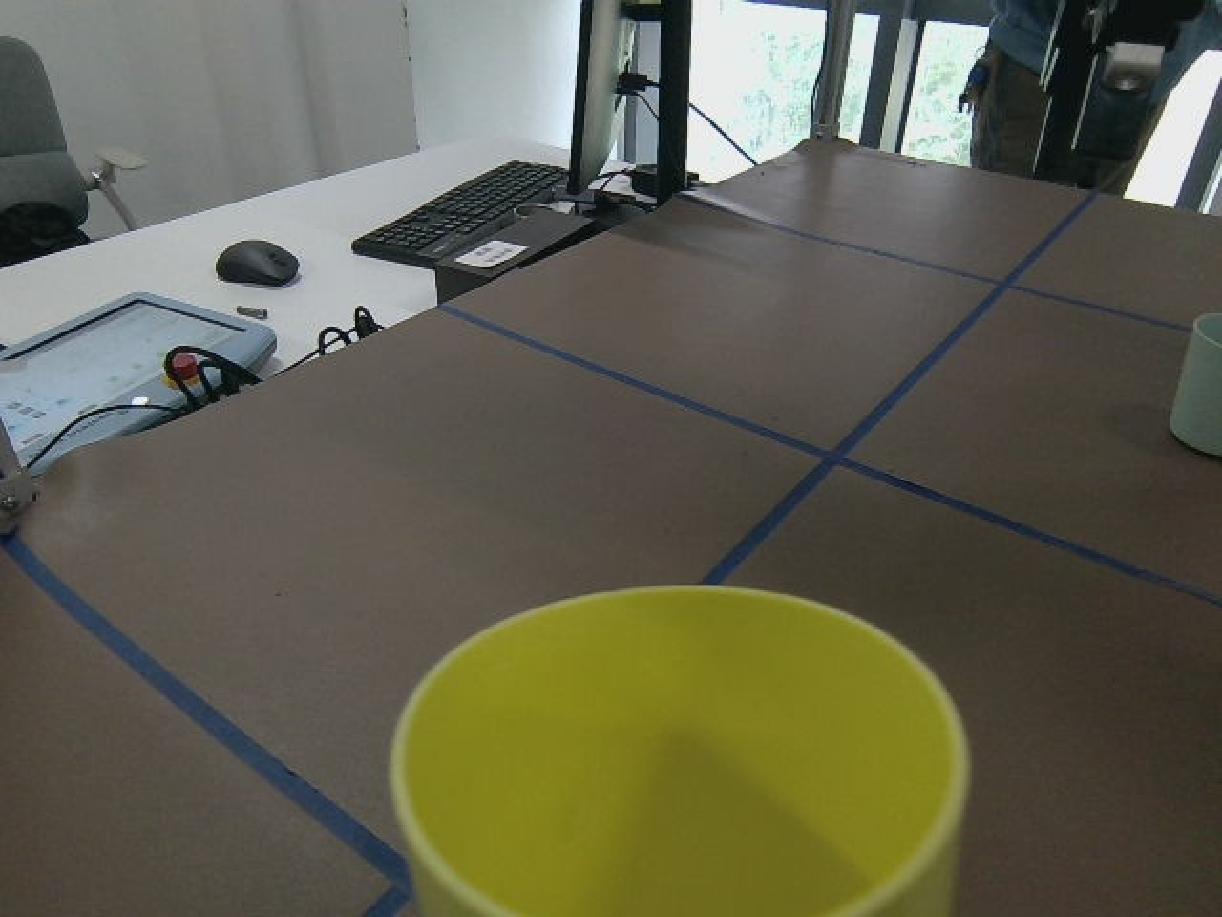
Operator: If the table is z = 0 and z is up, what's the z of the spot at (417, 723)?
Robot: approximately 25.6 centimetres
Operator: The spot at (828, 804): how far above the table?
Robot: approximately 23.7 centimetres
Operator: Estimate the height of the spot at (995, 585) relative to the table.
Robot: approximately 0.0 centimetres
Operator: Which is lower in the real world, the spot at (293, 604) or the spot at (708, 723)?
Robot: the spot at (293, 604)
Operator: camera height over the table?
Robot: approximately 34.5 centimetres
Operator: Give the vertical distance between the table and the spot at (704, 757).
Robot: approximately 23.3 centimetres
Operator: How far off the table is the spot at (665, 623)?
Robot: approximately 25.0 centimetres
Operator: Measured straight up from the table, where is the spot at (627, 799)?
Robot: approximately 22.9 centimetres
